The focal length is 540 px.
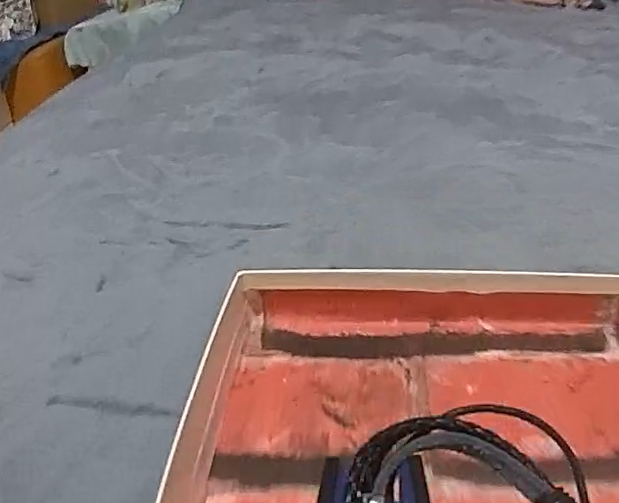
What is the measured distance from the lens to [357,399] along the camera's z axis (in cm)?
25.9

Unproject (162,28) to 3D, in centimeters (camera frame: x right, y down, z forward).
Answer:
(-30.2, -45.4, 101.1)

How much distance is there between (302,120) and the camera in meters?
0.55

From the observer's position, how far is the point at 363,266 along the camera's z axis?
1.136 ft

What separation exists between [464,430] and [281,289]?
18.5 centimetres

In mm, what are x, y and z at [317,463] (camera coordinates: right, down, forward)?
(3, 94, 230)

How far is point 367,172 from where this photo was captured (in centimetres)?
44.5

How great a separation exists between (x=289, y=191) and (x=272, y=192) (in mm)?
13

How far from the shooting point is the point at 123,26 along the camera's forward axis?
1505 mm

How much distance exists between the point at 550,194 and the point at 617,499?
26.3 centimetres

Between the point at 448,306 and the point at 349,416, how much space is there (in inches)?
3.34

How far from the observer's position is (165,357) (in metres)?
0.29

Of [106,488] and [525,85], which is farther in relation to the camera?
[525,85]

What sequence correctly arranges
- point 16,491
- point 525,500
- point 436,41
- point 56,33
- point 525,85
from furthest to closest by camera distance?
point 56,33 → point 436,41 → point 525,85 → point 16,491 → point 525,500

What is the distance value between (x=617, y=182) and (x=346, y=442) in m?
0.34

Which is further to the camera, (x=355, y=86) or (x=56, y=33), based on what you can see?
(x=56, y=33)

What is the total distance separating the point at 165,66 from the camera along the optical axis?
30.02 inches

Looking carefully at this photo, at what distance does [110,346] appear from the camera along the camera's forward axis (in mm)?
304

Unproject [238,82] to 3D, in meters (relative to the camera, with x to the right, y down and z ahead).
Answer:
(-0.092, -0.215, 0.664)

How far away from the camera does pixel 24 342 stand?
12.33 inches

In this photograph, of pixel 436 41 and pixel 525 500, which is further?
pixel 436 41

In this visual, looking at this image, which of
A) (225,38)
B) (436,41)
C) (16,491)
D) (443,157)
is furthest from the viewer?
(225,38)

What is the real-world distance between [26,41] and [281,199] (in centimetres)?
156.1
